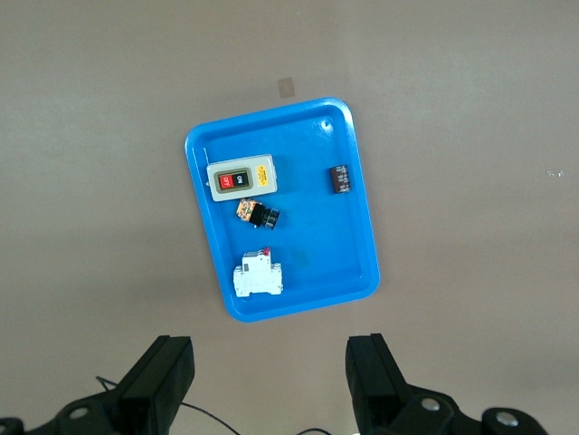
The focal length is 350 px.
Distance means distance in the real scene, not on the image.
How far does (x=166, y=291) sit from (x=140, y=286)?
0.150 feet

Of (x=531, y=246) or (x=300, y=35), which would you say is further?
(x=531, y=246)

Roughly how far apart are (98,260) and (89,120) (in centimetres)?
23.1

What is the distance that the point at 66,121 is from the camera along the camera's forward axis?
55.2 centimetres

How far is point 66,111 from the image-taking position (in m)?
0.549

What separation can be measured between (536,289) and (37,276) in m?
0.884

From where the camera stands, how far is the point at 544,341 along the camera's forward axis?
0.651 metres

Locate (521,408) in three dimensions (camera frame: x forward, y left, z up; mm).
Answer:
(677, -446, -363)

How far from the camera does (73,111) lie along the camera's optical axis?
550 millimetres

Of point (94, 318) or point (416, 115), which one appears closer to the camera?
point (416, 115)

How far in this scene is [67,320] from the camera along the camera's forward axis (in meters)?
0.615

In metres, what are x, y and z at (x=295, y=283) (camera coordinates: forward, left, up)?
(0.616, -0.005, -0.108)

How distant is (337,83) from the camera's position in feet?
1.816

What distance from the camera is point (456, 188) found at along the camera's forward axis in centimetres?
59.1

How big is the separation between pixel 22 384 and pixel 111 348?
18.1 cm

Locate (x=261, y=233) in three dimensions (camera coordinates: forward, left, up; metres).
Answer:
(0.597, 0.053, -0.020)

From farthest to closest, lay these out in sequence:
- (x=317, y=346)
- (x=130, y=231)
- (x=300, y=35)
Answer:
(x=317, y=346) → (x=130, y=231) → (x=300, y=35)

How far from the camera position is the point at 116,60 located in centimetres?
53.7

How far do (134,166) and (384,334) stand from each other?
20.66 inches

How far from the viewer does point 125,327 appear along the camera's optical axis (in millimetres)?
621

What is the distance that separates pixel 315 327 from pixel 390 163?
315 millimetres

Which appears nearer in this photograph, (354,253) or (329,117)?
(329,117)

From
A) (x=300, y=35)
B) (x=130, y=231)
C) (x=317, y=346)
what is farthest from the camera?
(x=317, y=346)
